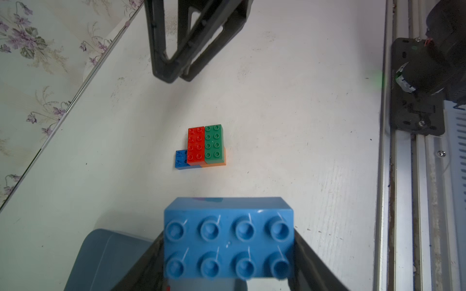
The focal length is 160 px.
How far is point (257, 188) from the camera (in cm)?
29.1
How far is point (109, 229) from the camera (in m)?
0.31
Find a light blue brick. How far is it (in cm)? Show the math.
Position in the image: (228, 238)
Edges: (164, 238), (294, 238)
Apparent span = 294 − 164 = 130 px
Physical span ≈ 6.1 cm
Distance from the camera = focal length × physical span ÷ apparent span = 160 × 6.1 ÷ 130 = 7.5 cm
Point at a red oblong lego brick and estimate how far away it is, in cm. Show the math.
Position in the image: (196, 132)
Edges: (195, 127), (196, 165)
Apparent span = √((196 − 195)² + (165 − 127)²) = 38 px
Physical span ≈ 6.6 cm
Distance from the camera = focal length × physical span ÷ apparent span = 160 × 6.6 ÷ 38 = 27.8 cm
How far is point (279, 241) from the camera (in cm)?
7.5
